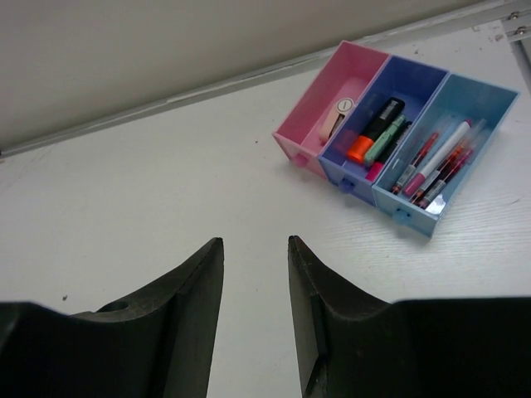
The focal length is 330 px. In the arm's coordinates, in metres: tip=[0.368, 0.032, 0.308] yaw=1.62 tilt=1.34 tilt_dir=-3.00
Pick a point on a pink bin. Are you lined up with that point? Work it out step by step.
Pink bin: pixel (349, 72)
Going straight down, the gripper lands at: (349, 314)
Offset right in the picture ≈ 0.045 m
Offset up in the picture ≈ 0.339 m
Picture right, in the arm's axes = (cos(yaw), sin(yaw)) = (cos(1.62), sin(1.62)) = (-0.049, 0.999)
Picture up, in the arm's axes = (-sin(yaw), cos(yaw)) = (-0.999, -0.049)
Move = offset right × picture right + offset up × picture up = 0.045 × (-0.049, 0.999) + 0.339 × (-0.999, -0.049) = (-0.341, 0.028) m
Goal = tip + move = (0.368, 0.032) + (-0.341, 0.028) = (0.027, 0.060) m
Distance to move = √((-0.341)² + 0.028²) = 0.342 m
Lined up (within 0.02 m)? 0.342 ≥ 0.02, so no
